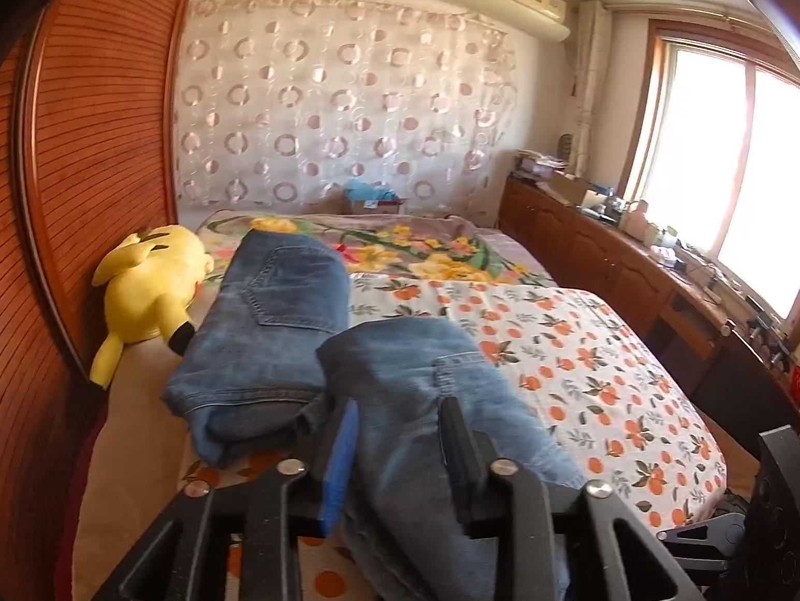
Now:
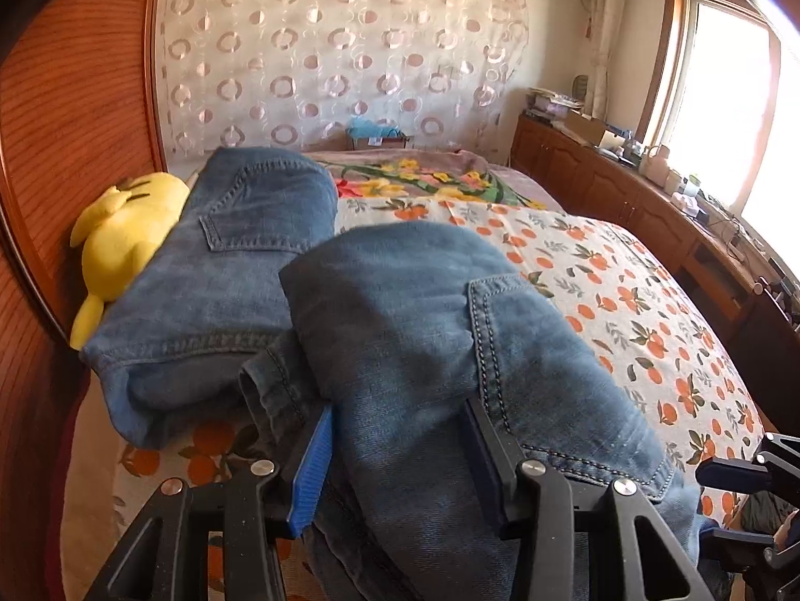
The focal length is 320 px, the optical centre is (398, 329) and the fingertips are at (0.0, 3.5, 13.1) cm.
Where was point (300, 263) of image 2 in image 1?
[331, 346]
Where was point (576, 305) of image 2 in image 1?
[538, 367]
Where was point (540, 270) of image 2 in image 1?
[510, 340]
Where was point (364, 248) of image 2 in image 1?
[371, 337]
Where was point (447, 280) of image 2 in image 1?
[423, 358]
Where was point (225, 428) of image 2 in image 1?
[274, 455]
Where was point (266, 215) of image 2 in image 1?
[301, 299]
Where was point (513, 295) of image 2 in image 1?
[469, 367]
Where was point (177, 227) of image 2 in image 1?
[223, 297]
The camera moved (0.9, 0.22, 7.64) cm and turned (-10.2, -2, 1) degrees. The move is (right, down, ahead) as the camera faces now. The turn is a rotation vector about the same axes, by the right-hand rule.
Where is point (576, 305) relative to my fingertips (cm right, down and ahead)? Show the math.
Match in image 1: (538, 367)
Lens distortion: too large to triangulate
Depth ~ 25.7 cm
Right of the camera ~ 16.1 cm
Down from the camera ~ -2.2 cm
From the fingertips = (right, down, depth) - fingertips = (16.1, -2.2, 25.7) - (0.0, 3.5, 13.1) = (16.1, -5.7, 12.6) cm
Would the fingertips close on that exact spot? no
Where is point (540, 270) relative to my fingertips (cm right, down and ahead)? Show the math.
Match in image 1: (510, 340)
Lens distortion: too large to triangulate
Depth ~ 28.4 cm
Right of the camera ~ 13.8 cm
Down from the camera ~ -5.6 cm
From the fingertips = (right, down, depth) - fingertips = (13.8, -5.6, 28.4) - (0.0, 3.5, 13.1) = (13.8, -9.1, 15.3) cm
Would the fingertips close on that exact spot? no
